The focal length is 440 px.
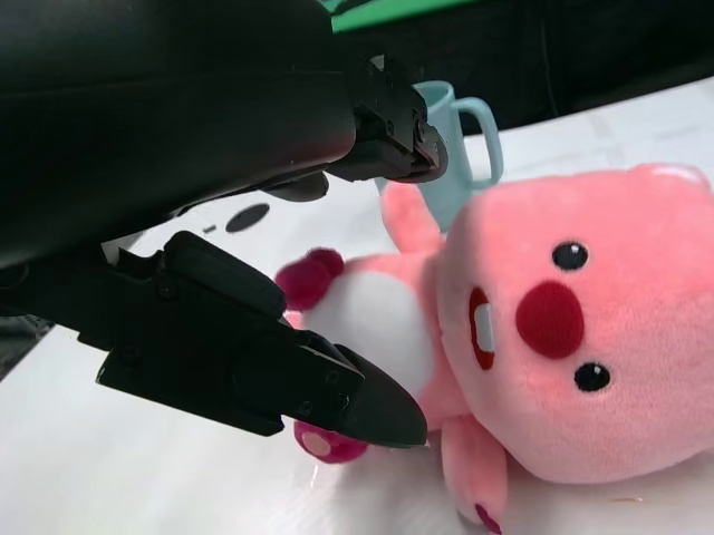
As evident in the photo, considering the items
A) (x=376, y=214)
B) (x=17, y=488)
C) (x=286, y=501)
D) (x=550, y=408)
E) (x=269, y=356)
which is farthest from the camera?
(x=376, y=214)

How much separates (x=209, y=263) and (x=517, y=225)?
10.9 cm

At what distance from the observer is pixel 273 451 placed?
237mm

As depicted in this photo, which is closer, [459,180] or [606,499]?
[606,499]

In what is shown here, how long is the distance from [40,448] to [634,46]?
782 millimetres

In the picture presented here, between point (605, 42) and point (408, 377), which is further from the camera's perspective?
point (605, 42)

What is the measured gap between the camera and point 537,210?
0.160m

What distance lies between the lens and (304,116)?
0.078 m

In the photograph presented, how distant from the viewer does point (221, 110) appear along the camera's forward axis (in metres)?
0.066

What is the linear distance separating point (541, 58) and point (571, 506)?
0.559 metres

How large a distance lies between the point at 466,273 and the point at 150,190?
0.375 ft

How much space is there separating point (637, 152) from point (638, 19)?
36.9 cm

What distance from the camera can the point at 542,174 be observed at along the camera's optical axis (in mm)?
363

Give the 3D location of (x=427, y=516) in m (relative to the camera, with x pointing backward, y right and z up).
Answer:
(-0.186, 0.027, -0.106)

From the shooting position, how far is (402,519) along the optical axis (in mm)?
188

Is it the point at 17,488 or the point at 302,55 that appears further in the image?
the point at 17,488

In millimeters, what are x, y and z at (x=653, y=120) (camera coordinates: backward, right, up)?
(-365, 242, 122)

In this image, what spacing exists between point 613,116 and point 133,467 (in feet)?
1.515

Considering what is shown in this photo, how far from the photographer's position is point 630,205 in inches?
6.08

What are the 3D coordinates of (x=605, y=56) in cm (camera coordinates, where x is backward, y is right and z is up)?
(-59.1, 32.7, 28.6)

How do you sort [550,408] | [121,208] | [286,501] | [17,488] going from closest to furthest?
[121,208] → [550,408] → [286,501] → [17,488]

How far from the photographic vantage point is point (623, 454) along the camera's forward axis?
13.6cm

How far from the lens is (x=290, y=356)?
10.1 centimetres
